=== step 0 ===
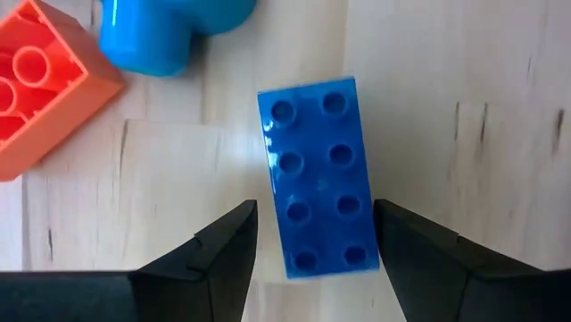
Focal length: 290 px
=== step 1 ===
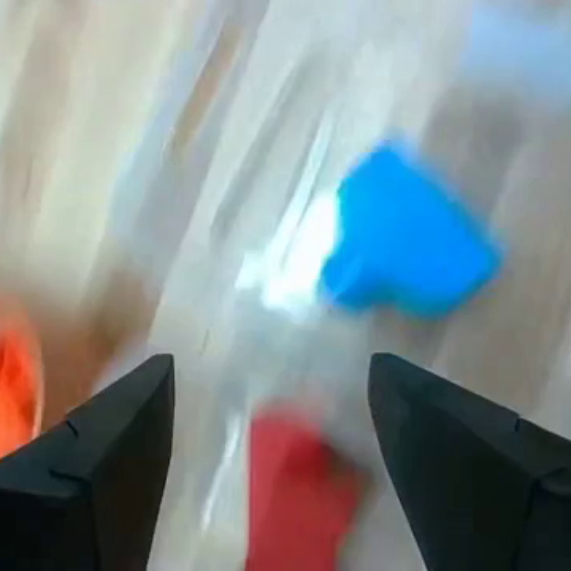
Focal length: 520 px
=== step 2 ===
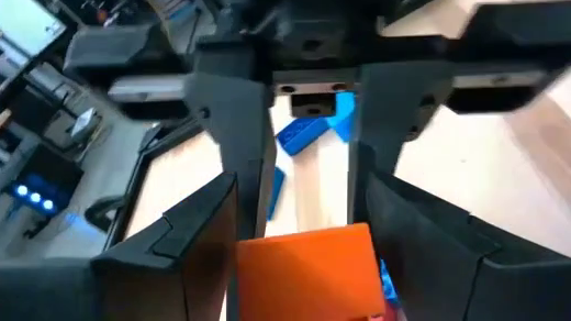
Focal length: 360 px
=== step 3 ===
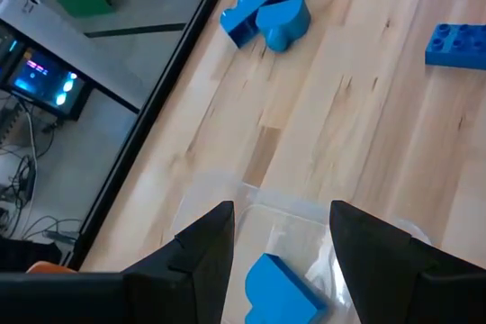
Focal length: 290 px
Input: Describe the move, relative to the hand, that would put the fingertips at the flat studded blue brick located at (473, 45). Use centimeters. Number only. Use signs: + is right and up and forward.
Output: [17.9, 6.7, 17.4]
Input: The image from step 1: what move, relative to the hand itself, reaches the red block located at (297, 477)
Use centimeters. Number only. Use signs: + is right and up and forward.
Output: [2.2, -10.2, 9.0]
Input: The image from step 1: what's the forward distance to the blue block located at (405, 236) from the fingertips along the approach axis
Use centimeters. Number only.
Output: 8.7
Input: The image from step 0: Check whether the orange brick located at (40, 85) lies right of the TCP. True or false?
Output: false
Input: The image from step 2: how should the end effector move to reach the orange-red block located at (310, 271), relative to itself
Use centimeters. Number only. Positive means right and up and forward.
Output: [0.0, -0.9, -2.6]
